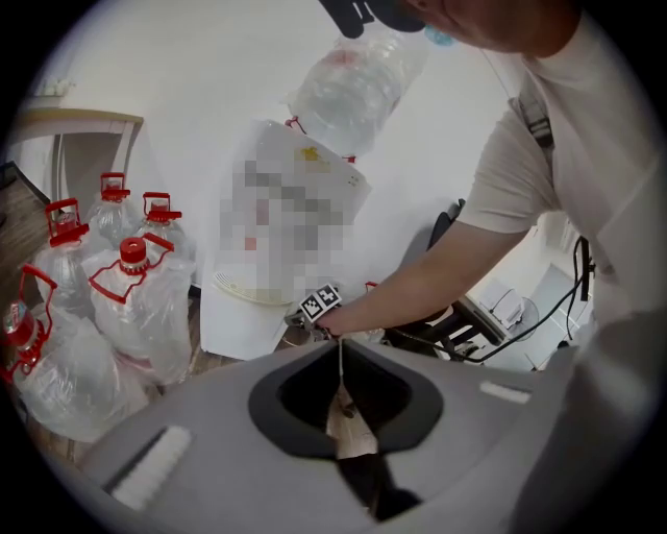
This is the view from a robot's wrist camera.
Prompt: What's the as-the-crow-flies distance from point (353, 238) to point (252, 242)?
[A] 24 cm [B] 91 cm [C] 177 cm [D] 46 cm
Response: D

Prompt: Tell me how far into the scene point (206, 296) sits, measured from the camera.
[A] 73 cm [B] 38 cm
Response: B

Prompt: hey which is further back, point (428, 369) or point (353, 238)
[A] point (428, 369) [B] point (353, 238)
Response: B

Prompt: Which lies at a shorter distance from the camera: point (340, 269) or point (252, 242)?
[A] point (340, 269) [B] point (252, 242)
Response: B

Prompt: Please determine how far apart point (434, 378) and point (367, 290) are.
[A] 66 cm [B] 11 cm [C] 20 cm [D] 36 cm
Response: A

Prompt: Point (367, 290) or point (434, 378): which one is farther away from the camera?
[A] point (367, 290) [B] point (434, 378)
Response: A

